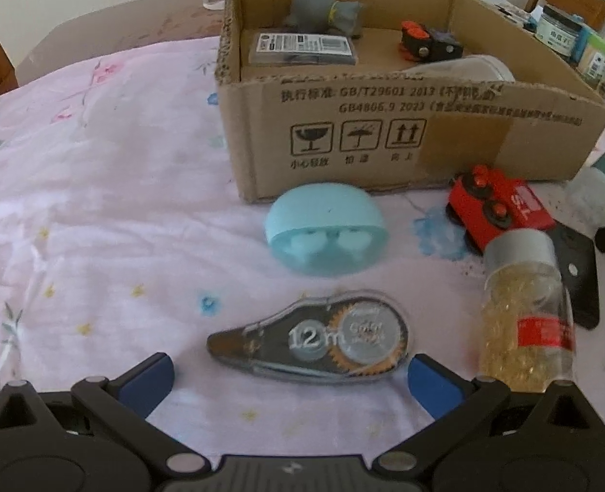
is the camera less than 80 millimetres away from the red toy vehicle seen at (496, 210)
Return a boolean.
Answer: false
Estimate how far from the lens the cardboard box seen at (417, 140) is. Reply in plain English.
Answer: Looking through the camera, the cardboard box seen at (417, 140) is about 176 millimetres away.
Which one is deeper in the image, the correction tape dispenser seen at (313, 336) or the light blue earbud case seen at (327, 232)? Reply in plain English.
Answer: Of the light blue earbud case seen at (327, 232) and the correction tape dispenser seen at (313, 336), the camera is farther from the light blue earbud case.
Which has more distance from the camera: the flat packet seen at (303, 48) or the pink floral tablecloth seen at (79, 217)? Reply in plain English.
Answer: Out of the pink floral tablecloth seen at (79, 217) and the flat packet seen at (303, 48), the one further from the camera is the flat packet.
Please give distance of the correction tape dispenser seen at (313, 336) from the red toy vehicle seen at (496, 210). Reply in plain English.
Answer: The distance from the correction tape dispenser seen at (313, 336) to the red toy vehicle seen at (496, 210) is 112 millimetres.
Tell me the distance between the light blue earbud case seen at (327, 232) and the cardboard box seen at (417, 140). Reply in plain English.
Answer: From the light blue earbud case seen at (327, 232) to the cardboard box seen at (417, 140) it is 70 millimetres.
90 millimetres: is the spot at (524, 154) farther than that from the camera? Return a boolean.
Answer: true
